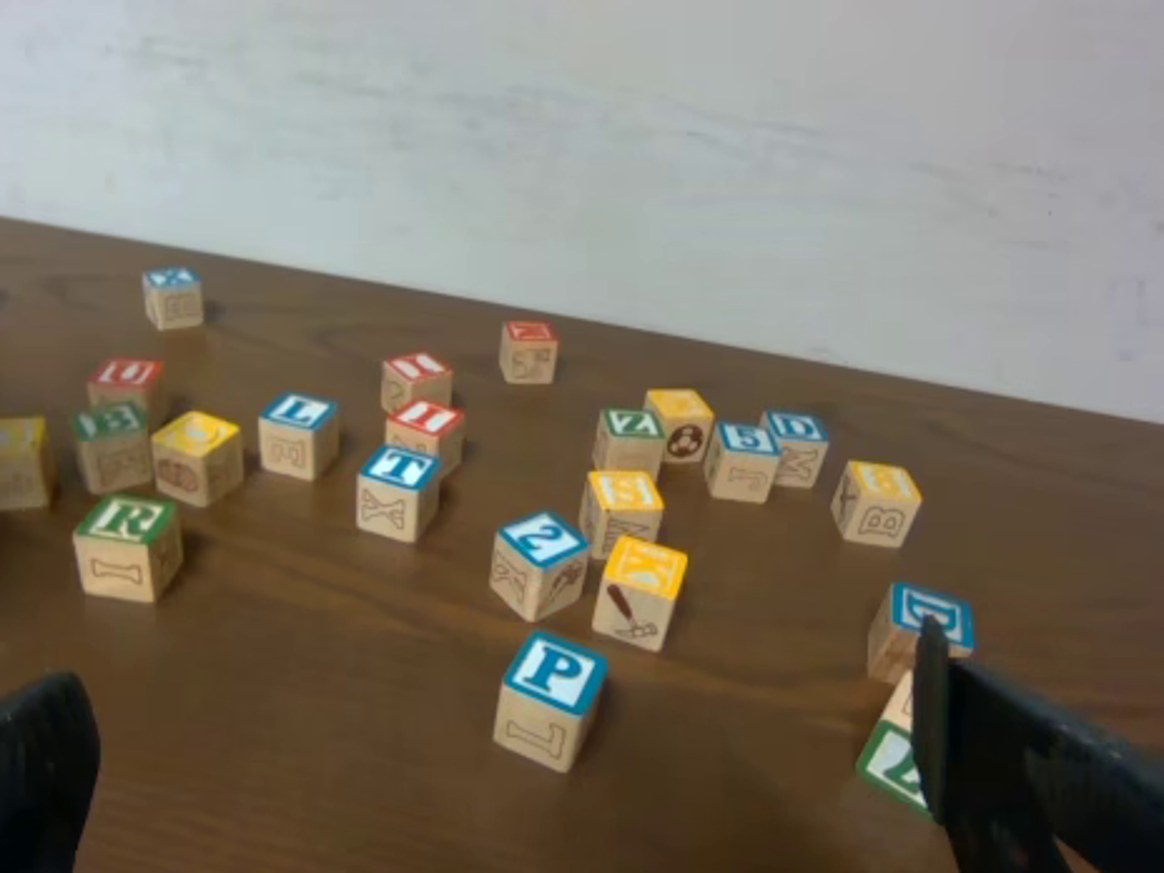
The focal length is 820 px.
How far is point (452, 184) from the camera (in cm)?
59.1
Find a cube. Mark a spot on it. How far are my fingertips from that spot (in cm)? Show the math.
Where the fingertips would meet: pixel (497, 747), depth ≈ 9.5 cm
Cube: pixel (553, 678), depth ≈ 27.6 cm
Forward = object depth − fingertip depth = 27.6 − 9.5 = 18.1 cm
Right of the fingertips ≈ 1.8 cm
Down from the fingertips ≈ 4.3 cm
Straight-line distance = √(forward² + right² + down²) = √(18.1² + 1.8² + 4.3²) = 18.7 cm
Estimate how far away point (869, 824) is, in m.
0.277
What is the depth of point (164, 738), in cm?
27.6
